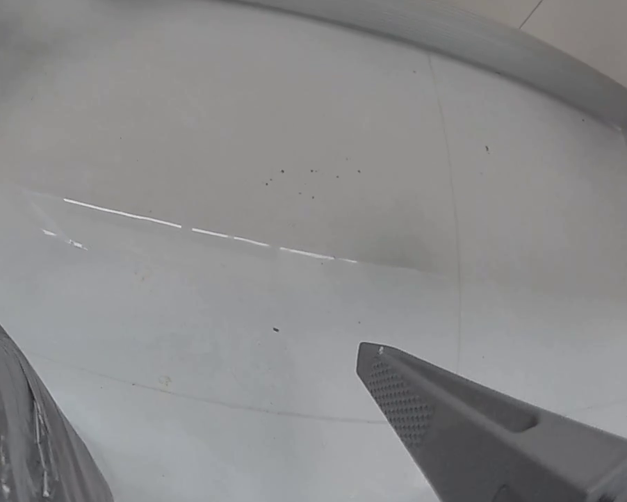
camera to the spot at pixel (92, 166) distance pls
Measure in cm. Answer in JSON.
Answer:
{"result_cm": 28.3}
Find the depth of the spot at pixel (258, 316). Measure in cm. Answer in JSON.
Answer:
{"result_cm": 30.8}
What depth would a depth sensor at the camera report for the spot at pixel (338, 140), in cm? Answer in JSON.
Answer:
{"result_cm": 38.2}
